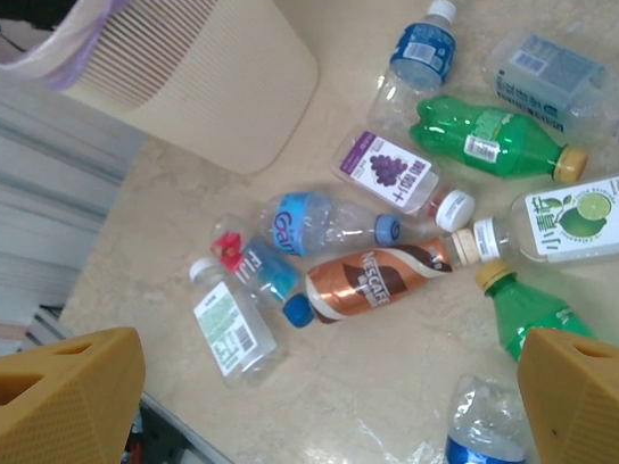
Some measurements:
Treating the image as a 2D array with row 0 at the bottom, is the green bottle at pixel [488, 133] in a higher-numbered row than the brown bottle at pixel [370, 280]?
yes
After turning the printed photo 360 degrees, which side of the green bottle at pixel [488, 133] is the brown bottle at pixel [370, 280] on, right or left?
left
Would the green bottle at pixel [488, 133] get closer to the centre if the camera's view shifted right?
yes
